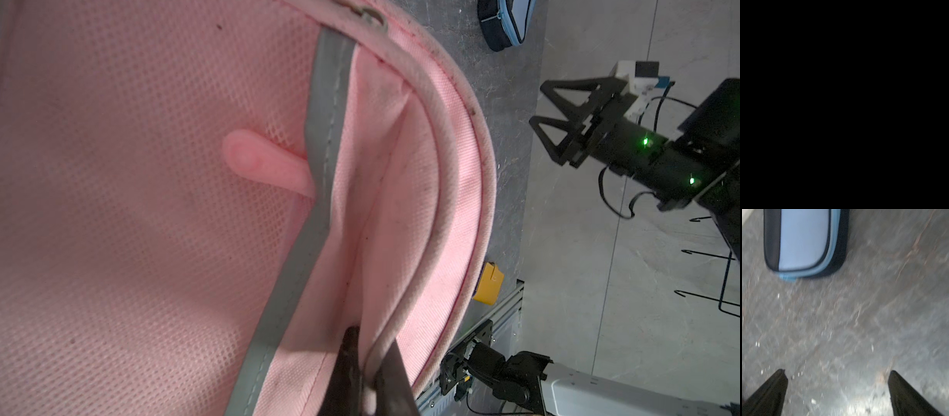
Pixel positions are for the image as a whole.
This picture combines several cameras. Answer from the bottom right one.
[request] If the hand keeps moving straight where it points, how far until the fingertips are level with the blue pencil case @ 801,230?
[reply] The blue pencil case @ 801,230: 108mm.
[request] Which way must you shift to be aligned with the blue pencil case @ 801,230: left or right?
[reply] The answer is left.
